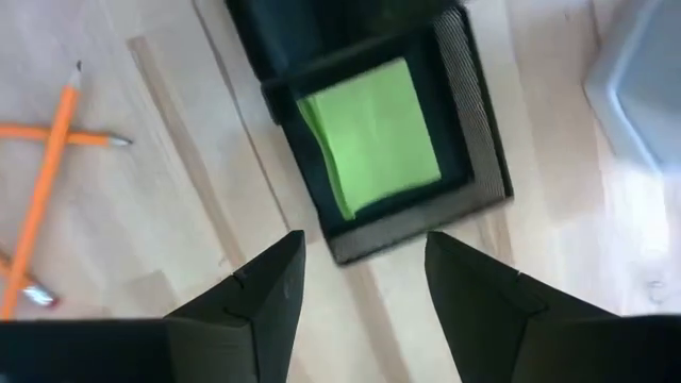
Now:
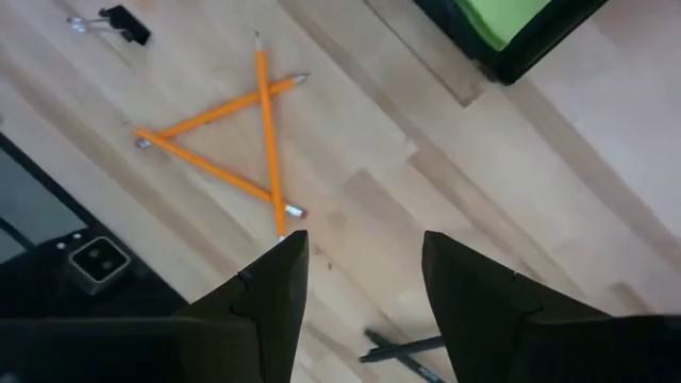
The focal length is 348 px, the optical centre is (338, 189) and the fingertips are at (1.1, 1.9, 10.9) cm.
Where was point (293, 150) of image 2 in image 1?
[75, 223]
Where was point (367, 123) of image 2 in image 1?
[186, 225]
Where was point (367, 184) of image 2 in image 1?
[159, 290]
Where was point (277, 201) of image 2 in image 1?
[16, 275]
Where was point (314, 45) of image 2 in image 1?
[153, 113]
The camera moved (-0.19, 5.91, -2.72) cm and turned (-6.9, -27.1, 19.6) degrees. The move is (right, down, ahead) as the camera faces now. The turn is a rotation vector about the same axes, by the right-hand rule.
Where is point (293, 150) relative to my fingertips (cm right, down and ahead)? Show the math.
In image 1: (75, 223)
Lens distortion: small
With the camera's turn undone = (75, 223) rotated by (6.9, 27.1, -19.6) degrees = (290, 223)
Shift in y = 223 − 150 = 73 px
Pixels from centre = 223 − 189 = 34 px
Depth = (focal length × move down − pixels from centre × move ahead) / shift = (348 × 5.91 − 34 × (-2.72)) / 73 = (2056.68 − (-92.48)) / 73 = 2149.16 / 73 = 29.4 cm
Right of the camera = (x − centre x) × depth / focal length = (293 − 338) × 29.4 / 348 = -3.8 cm
Down from the camera = (y − centre y) × depth / focal length = (150 − 189) × 29.4 / 348 = -3.3 cm
Offset = (right, down, depth) − fingertips = (-3.8, -3.3, 29.4) − (1.1, 1.9, 10.9) = (-4.9, -5.2, 18.5) cm
If I closed now, would that point be between the fingertips? no
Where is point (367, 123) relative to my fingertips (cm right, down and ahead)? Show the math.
In image 1: (186, 225)
Lens distortion: small
With the camera's turn undone = (186, 225) rotated by (6.9, 27.1, -19.6) degrees = (369, 200)
Shift in y = 200 − 123 = 77 px
Pixels from centre = 200 − 189 = 11 px
Depth = (focal length × move down − pixels from centre × move ahead) / shift = (348 × 5.91 − 11 × (-2.72)) / 77 = (2056.68 − (-29.92)) / 77 = 2086.6 / 77 = 27.1 cm
Right of the camera = (x − centre x) × depth / focal length = (367 − 338) × 27.1 / 348 = 2.3 cm
Down from the camera = (y − centre y) × depth / focal length = (123 − 189) × 27.1 / 348 = -5.1 cm
Offset = (right, down, depth) − fingertips = (2.3, -5.1, 27.1) − (1.1, 1.9, 10.9) = (1.2, -7.0, 16.2) cm
If I closed now, would that point be between the fingertips? no
